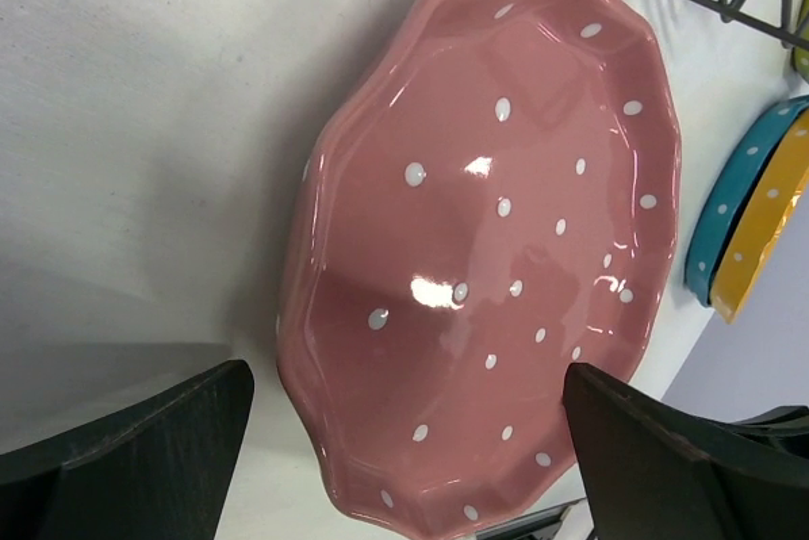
How far ahead, along the approach direction, is the pink plate at 484,228 from the gripper fingers? 6.1 cm
What's the left-right separation from the fingertips to the pink plate at 484,228? 2.6 cm right
How far the fingers are from the blue plate at 750,157? 37.6 cm
